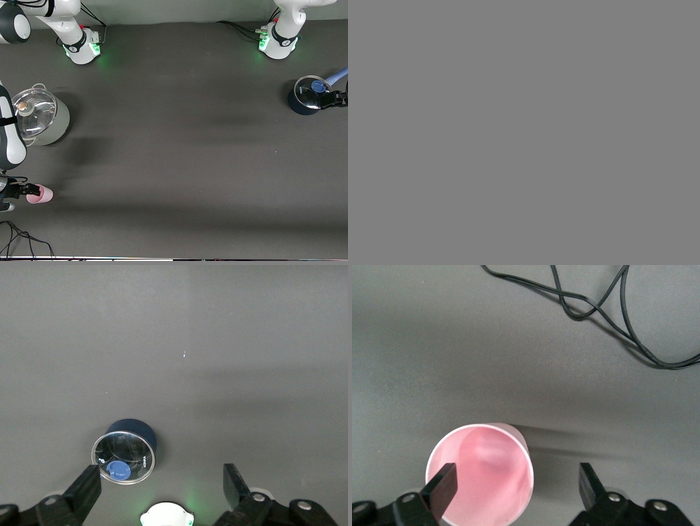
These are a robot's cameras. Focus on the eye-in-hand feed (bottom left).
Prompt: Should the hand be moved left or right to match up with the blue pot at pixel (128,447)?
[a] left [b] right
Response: a

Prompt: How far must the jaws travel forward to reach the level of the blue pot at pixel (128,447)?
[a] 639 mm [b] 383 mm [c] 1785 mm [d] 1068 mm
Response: b

